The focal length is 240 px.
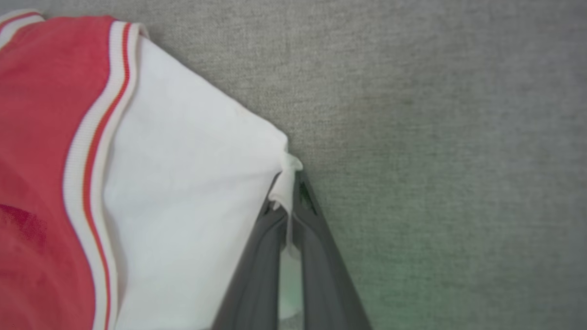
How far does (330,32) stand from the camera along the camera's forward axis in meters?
0.094

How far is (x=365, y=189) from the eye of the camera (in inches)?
3.68

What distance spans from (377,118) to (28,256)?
0.178 metres

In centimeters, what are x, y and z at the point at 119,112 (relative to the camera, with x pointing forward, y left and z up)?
(10.0, 7.6, 2.3)

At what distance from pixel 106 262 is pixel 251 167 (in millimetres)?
84

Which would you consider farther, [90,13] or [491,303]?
[90,13]

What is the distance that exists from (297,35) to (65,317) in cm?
17.4

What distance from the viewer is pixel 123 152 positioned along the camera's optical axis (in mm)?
103

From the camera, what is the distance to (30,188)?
0.105 meters

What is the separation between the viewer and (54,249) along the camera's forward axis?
10.7 cm

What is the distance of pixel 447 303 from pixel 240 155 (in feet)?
0.327

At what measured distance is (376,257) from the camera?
9.4 cm

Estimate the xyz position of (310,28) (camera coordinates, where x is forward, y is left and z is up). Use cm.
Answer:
(9.5, -0.7, 5.5)

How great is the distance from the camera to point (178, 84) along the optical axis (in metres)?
0.100

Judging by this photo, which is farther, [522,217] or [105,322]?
[105,322]

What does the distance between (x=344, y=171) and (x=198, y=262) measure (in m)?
0.074

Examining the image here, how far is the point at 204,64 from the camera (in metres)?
0.102

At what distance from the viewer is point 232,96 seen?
10.0 cm

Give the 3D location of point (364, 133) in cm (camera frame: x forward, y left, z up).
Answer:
(9.3, -2.7, 1.2)

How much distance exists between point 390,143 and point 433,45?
3.9cm

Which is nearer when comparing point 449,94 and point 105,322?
point 449,94
